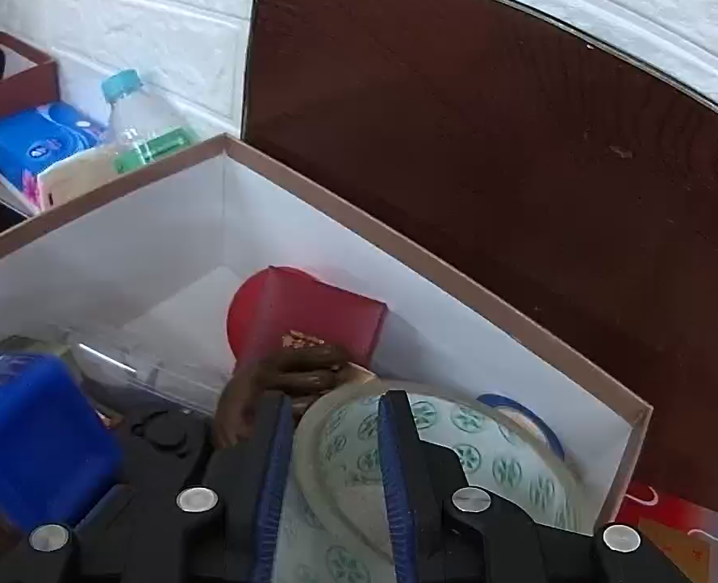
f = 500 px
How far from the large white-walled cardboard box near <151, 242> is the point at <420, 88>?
16.5cm or so.
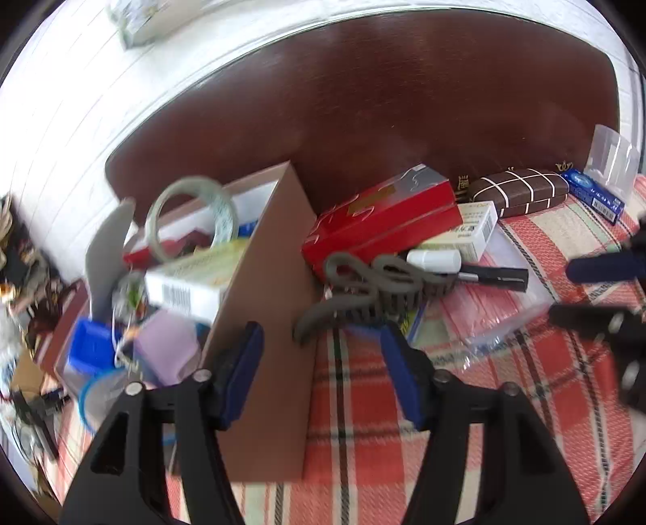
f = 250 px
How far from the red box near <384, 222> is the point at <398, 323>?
7.3cm or so.
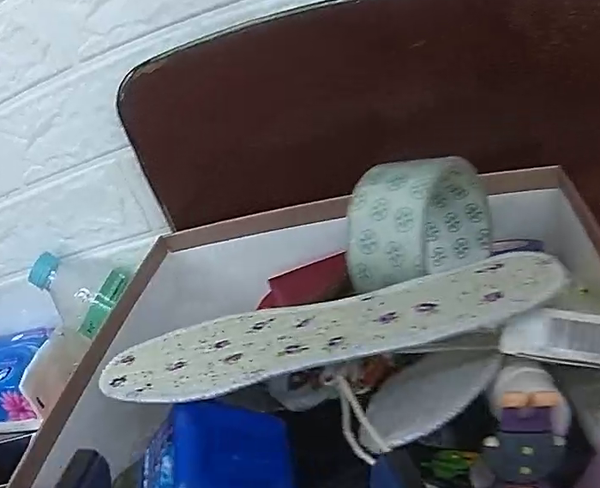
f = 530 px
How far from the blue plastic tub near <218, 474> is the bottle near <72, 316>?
25.3cm or so.
